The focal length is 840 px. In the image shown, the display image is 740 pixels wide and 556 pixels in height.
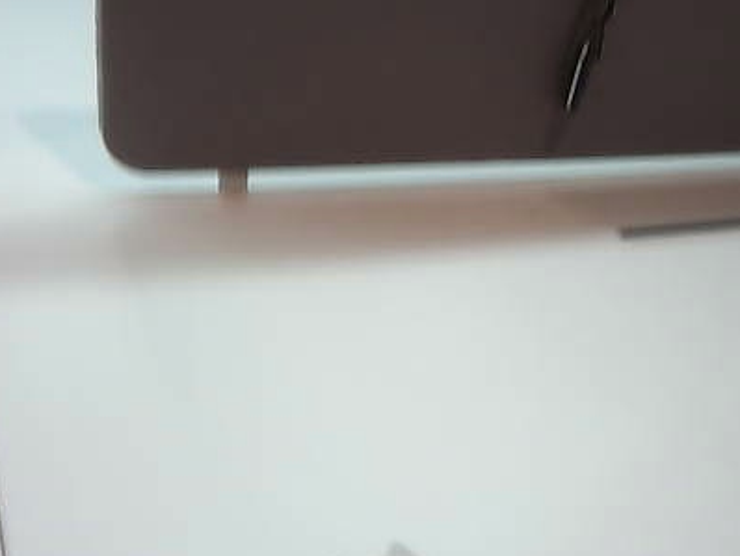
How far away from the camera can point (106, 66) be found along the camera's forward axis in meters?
0.632

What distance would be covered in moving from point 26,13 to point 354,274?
0.690 meters

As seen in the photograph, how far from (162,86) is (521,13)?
1.020ft

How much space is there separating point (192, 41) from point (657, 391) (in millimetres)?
419

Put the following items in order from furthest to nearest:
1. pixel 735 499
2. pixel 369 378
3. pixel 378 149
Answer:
pixel 378 149, pixel 369 378, pixel 735 499

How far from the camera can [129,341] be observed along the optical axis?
529 mm

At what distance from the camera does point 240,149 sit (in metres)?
0.703

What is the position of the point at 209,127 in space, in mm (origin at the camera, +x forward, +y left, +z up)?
(684, 126, 119)

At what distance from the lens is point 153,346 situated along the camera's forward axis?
0.528m

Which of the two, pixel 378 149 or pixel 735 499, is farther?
pixel 378 149

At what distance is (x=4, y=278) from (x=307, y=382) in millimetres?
215

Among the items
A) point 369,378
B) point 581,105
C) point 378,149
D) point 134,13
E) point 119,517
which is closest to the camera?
point 119,517

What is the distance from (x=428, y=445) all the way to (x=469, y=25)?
0.400m

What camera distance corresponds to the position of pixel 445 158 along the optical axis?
2.576ft

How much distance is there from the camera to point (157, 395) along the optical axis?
488 mm

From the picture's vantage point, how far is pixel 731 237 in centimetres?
80.0

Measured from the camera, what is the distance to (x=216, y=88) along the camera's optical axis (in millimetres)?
669

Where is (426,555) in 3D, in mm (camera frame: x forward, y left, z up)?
(406, -27, -135)

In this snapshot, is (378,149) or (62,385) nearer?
(62,385)

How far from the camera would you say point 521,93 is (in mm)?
782

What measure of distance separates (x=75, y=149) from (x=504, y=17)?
39.0cm

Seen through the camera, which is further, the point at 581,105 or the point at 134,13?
the point at 581,105

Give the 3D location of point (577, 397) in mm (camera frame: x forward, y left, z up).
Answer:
(537, -135, -77)
